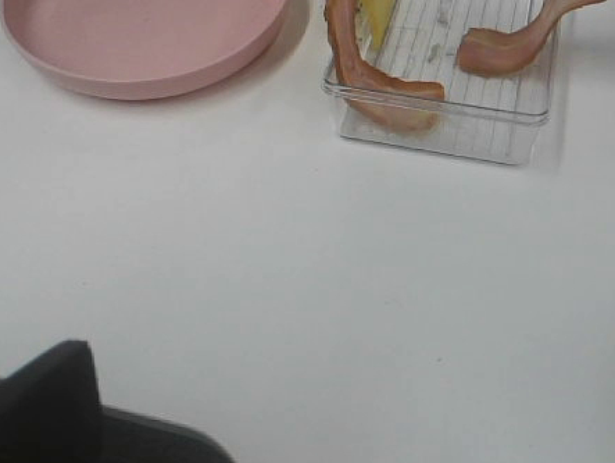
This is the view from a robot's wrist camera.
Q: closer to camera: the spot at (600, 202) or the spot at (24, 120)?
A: the spot at (600, 202)
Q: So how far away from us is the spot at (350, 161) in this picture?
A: approximately 42.4 cm
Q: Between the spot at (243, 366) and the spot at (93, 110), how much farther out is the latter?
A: approximately 11.1 cm
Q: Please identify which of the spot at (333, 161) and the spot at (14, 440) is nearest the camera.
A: the spot at (14, 440)
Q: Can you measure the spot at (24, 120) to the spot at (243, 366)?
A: approximately 23.5 cm
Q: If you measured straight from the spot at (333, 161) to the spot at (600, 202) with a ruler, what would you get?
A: approximately 15.8 cm
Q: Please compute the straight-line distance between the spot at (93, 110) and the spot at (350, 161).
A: approximately 17.6 cm
